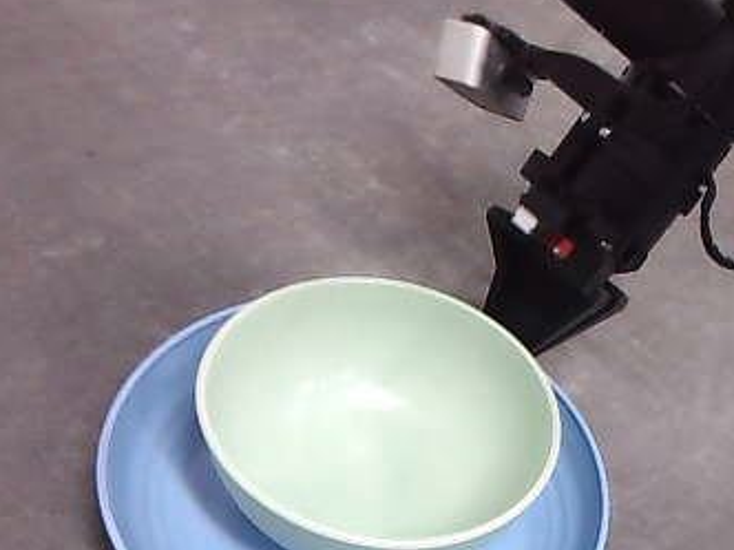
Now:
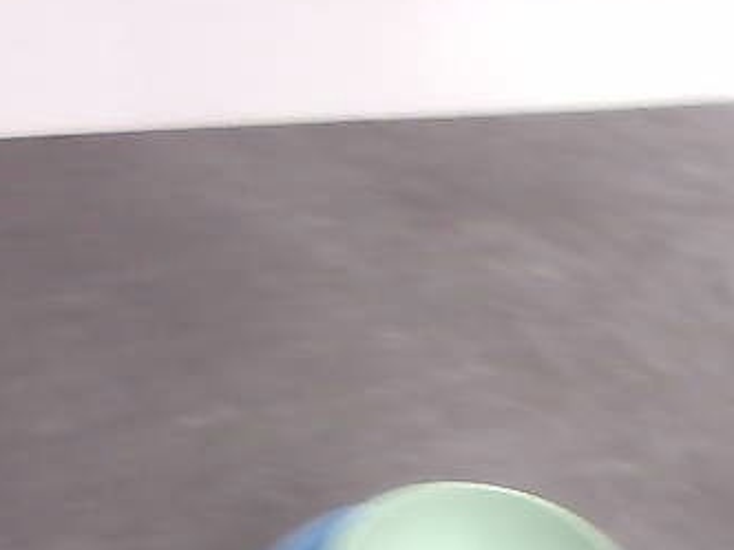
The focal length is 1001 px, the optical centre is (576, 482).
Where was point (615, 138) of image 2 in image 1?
out of view
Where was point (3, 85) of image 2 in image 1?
out of view
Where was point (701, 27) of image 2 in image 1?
out of view
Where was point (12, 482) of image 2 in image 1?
out of view
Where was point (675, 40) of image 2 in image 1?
out of view
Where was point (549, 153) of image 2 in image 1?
out of view
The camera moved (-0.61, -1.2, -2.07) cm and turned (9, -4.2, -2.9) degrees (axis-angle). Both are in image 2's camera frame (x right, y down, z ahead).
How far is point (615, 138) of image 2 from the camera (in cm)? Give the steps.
In image 1: out of view, so can't triangulate
Depth by eye ≈ 104.0 cm
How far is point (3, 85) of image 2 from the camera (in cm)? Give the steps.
In image 1: out of view, so can't triangulate
Depth by eye ≈ 72.4 cm
